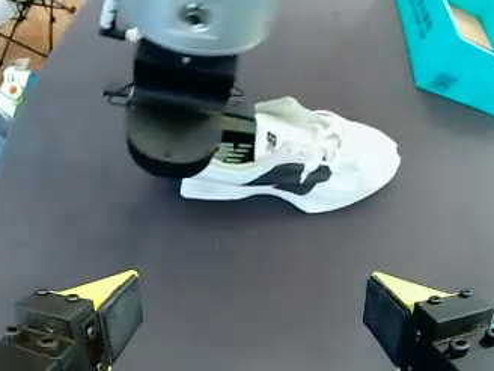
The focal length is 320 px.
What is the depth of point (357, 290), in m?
0.361
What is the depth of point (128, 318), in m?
0.097
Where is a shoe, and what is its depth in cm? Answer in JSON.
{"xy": [321, 162], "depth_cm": 33.3}
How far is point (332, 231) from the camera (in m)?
0.387
